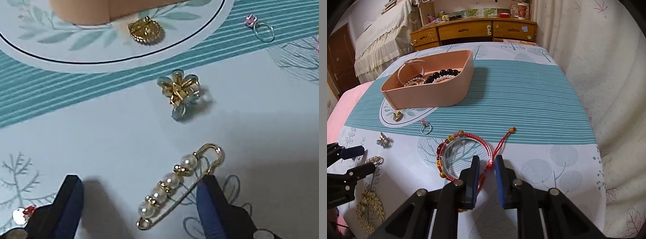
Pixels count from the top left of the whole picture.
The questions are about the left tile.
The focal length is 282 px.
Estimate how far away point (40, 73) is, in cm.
16.0
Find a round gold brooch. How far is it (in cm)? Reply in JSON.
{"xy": [146, 30], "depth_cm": 16.5}
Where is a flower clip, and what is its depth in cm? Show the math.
Location: (178, 89)
Endpoints: (173, 71), (189, 105)
Size in the image = √((189 − 173)² + (105 − 71)²) = 38 px
Actual size ≈ 1.9 cm
Depth = focal length × actual size / size in the image = 282 × 1.9 / 38 = 14.1 cm
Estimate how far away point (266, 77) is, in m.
0.15
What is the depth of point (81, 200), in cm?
12.0
